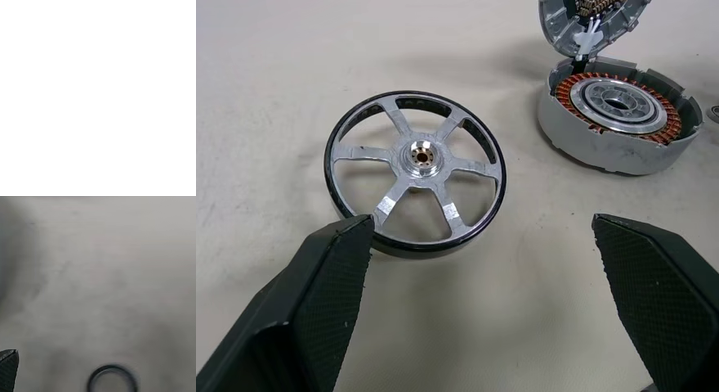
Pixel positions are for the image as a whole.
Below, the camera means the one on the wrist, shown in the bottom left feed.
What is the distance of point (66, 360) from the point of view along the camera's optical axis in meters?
0.119

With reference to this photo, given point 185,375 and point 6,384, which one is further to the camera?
point 185,375

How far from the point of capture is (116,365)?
0.119 m

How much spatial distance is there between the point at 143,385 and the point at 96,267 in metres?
0.055

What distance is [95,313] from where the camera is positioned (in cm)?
13.0

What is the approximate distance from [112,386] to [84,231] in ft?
0.244

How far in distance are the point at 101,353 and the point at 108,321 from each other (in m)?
0.014

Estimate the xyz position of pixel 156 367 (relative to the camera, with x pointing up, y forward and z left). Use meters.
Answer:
(-0.029, 0.119, -0.022)

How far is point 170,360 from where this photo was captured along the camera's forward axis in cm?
12.1

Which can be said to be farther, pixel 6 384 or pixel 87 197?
pixel 87 197

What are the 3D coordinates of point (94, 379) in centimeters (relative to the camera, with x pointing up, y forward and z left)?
(-3.3, 11.6, 0.1)

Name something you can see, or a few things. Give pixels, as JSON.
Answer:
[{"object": "tiny loose ring", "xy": [111, 389]}]

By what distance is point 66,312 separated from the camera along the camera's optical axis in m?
0.129

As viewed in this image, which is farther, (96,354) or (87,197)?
(87,197)

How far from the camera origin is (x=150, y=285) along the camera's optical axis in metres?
0.138

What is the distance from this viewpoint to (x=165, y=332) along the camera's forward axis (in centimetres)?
12.7

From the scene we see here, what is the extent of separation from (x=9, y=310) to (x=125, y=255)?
5.8 centimetres

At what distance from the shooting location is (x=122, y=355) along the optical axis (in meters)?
0.121
